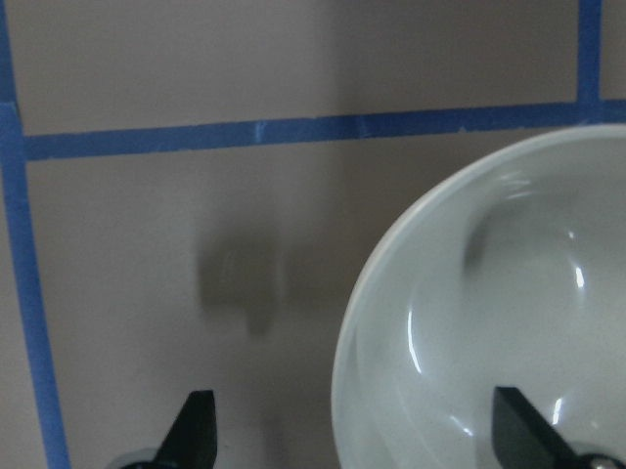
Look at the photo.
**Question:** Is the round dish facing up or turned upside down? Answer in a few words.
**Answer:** Facing up

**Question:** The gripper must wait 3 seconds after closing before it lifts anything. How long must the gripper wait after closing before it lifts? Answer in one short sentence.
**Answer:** It must wait 3 seconds.

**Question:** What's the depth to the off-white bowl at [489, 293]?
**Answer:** Looks like 0.199 m.

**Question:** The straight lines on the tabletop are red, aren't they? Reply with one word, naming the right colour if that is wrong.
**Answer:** Blue

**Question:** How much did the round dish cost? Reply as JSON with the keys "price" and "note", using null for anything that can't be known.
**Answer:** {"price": null, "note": "The photo can't show what the dish cost."}

